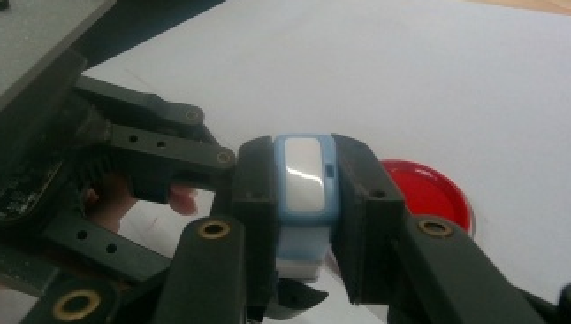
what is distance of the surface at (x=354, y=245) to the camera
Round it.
8 cm
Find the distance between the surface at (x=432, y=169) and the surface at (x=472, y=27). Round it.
21 cm
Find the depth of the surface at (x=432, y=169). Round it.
23 cm
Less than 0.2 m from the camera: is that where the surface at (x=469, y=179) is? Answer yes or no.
No
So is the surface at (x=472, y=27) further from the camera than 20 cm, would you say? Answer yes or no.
Yes
